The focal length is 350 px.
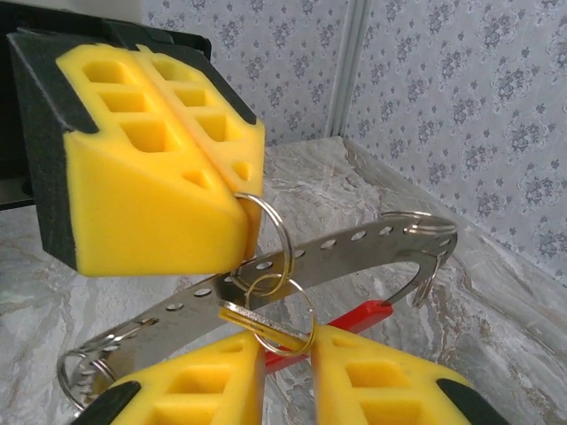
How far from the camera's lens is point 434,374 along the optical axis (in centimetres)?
6.5

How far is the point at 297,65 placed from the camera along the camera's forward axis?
78.0 centimetres

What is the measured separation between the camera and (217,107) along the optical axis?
0.305 feet

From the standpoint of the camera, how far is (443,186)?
691 mm

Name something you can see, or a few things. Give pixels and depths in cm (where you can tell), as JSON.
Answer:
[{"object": "thin steel split ring", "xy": [276, 232]}, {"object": "grey perforated metal band", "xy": [354, 243]}, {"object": "brass-yellow key", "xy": [257, 323], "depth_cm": 8.5}]

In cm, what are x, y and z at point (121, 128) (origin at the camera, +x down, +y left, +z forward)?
(-1.8, 3.4, 7.2)

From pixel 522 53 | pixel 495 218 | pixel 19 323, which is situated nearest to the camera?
pixel 19 323

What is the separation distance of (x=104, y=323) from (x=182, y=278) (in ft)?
0.337

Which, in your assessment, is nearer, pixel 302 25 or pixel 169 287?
pixel 169 287

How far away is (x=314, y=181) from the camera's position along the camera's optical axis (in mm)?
687

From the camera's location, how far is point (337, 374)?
0.218 ft

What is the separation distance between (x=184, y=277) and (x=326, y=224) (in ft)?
0.803

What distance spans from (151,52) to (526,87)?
0.611 meters

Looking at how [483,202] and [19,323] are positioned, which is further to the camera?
[483,202]

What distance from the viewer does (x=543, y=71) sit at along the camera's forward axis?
50.4 cm

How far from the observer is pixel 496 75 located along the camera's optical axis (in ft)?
1.839

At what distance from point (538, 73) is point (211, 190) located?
624 millimetres

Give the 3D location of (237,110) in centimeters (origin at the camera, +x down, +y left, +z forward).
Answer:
(-2.9, 1.3, 9.7)
